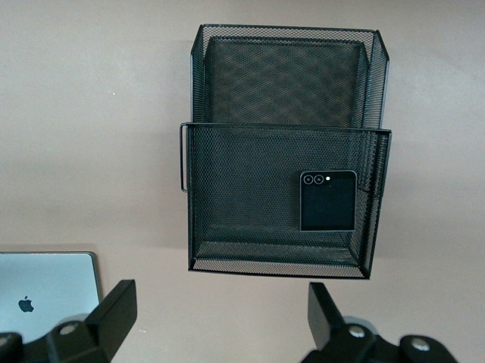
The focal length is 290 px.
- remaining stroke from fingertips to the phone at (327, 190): 8.5 inches
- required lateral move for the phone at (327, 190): right
